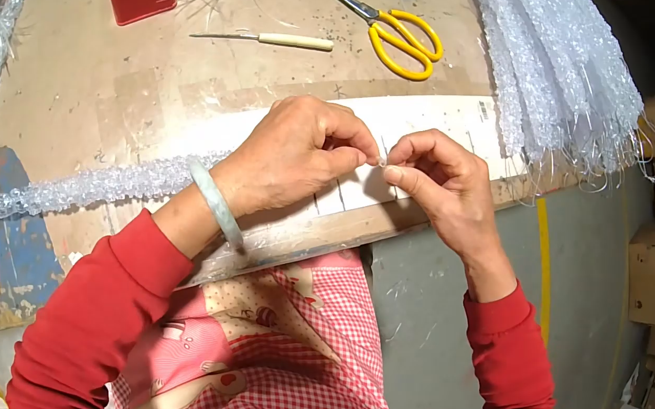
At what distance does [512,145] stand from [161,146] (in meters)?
0.41

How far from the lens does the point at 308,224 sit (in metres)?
0.31

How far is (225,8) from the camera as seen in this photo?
299 millimetres

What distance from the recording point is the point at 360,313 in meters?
0.50

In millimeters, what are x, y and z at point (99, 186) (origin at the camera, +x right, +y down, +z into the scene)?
(-191, -21, 224)

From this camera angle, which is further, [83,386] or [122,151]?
[122,151]

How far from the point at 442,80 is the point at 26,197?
0.47 metres

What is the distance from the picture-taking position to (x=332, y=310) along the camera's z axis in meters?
0.49

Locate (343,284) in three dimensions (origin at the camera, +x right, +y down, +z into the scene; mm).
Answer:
(29, 135, 538)

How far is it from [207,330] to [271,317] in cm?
11.2

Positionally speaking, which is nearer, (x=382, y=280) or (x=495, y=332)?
(x=495, y=332)

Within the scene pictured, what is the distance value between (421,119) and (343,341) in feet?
1.01

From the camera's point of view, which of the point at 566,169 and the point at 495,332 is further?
the point at 566,169

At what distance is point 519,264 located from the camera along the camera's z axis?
47.80 inches

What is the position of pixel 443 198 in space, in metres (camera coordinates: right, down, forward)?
(0.093, -0.007, 0.248)

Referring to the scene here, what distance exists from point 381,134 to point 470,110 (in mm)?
144

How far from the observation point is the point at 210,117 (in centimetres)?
28.7

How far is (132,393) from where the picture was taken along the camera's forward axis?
0.32 meters

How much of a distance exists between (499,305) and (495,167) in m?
0.20

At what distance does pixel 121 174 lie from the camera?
22.9 centimetres

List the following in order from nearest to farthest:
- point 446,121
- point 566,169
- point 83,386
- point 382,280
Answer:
point 83,386 → point 446,121 → point 566,169 → point 382,280

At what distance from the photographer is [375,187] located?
12.94 inches

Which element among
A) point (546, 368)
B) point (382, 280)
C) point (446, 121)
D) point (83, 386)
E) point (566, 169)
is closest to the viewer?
point (83, 386)
